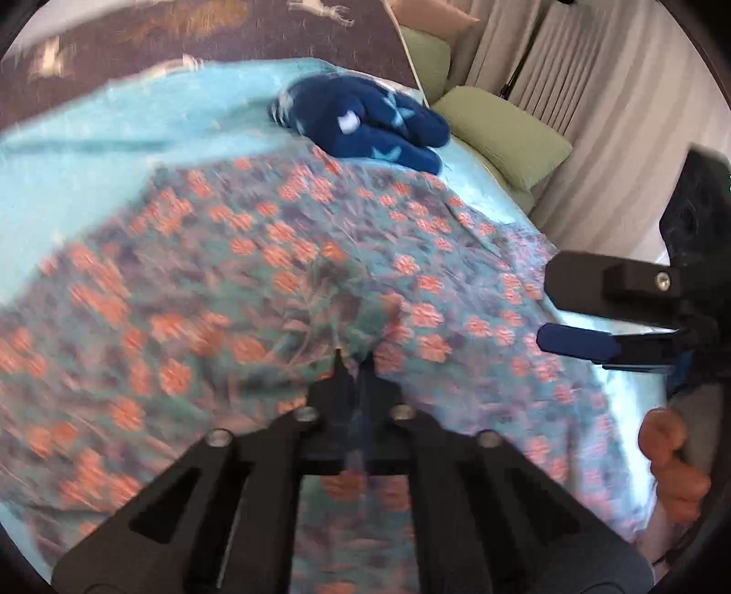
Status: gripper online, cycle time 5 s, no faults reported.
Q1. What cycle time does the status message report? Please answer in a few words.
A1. 5 s

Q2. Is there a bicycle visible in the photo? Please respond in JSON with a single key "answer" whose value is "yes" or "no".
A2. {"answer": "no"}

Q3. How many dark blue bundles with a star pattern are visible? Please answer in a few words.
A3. One bundle

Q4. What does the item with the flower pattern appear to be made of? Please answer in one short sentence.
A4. It appears to be made of soft woven fabric.

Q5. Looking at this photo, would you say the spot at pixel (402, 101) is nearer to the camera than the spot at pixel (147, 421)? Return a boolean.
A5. False

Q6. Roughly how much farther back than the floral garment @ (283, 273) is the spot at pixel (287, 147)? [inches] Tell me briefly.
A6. About 3.6 inches.

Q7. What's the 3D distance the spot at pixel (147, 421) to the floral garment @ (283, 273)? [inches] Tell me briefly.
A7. Looks like 4.7 inches.

